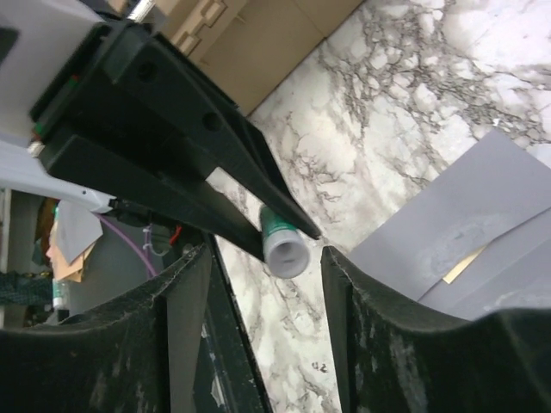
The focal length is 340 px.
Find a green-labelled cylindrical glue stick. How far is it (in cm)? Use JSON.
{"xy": [286, 249], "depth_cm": 15.3}
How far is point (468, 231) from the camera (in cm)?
33.4
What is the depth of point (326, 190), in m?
0.451
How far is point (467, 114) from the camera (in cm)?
36.2
